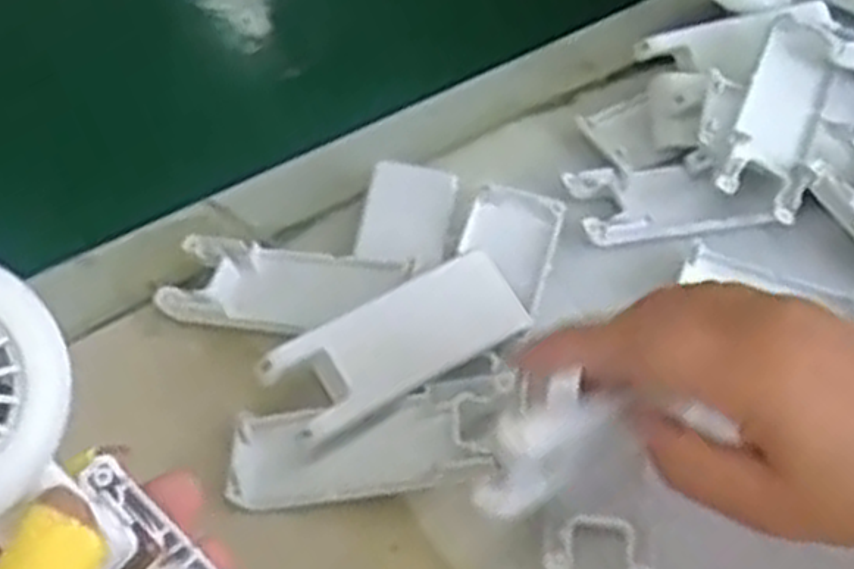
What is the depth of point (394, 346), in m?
0.44
